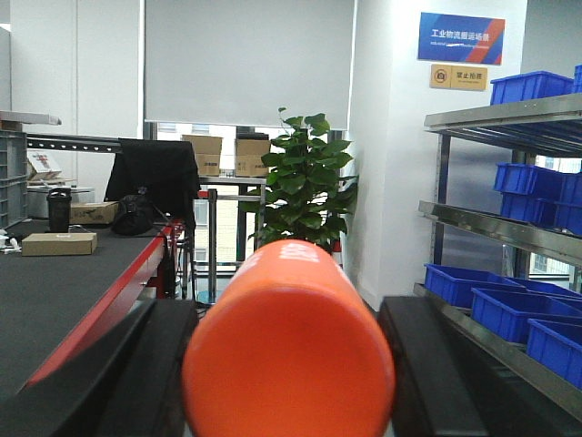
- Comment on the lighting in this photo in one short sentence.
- The room is brightly and evenly lit, with daylight showing through the windows.
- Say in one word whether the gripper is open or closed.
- Closed
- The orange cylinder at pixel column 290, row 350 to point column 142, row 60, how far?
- 3.01 meters
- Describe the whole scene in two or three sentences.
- A rounded orange object fills the bottom centre of the view, between dark gripper parts, in a bright white-walled room. On the left is a dark table with a red edge holding boxes, a dark cup and other items, and on the right are metal shelves with blue plastic bins. A leafy green plant, cardboard boxes and windows are in the background, and signs with Chinese text hang on the wall.
